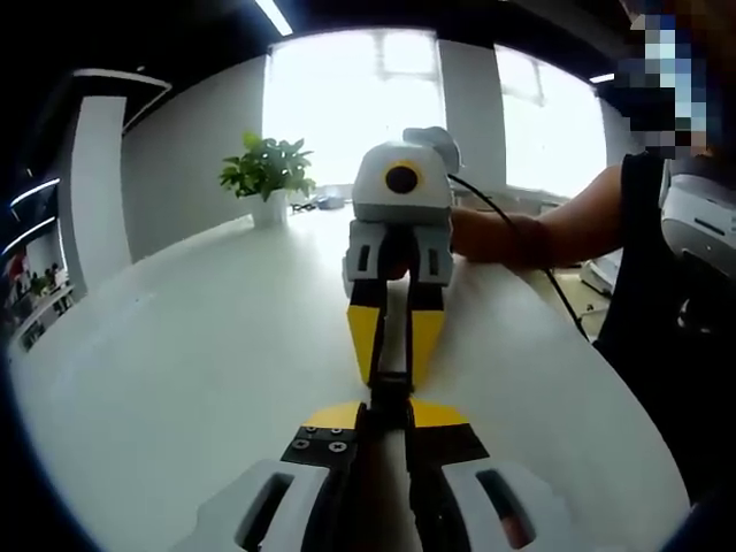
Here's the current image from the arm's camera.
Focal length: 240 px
Checking: how far is pixel (353, 445) from my camera right now? Tell me briefly.
Approximately 2.7 inches.

At what distance from the camera does pixel (366, 240) appear? Tell me briefly.
The depth is 7.4 inches.

Estimate depth: pixel (478, 340). Tell me briefly.
About 7.1 inches from the camera.

Need the closer of pixel (444, 267) and pixel (496, 132) to the camera. Tell me briefly.
The nearer one is pixel (444, 267).

how far away is pixel (353, 445) from pixel (366, 240)
Tell me briefly.
5.8 inches or so.

Compute the norm of the vector from pixel (496, 132) to pixel (478, 340). Tell me briefly.
97.1 inches or so.

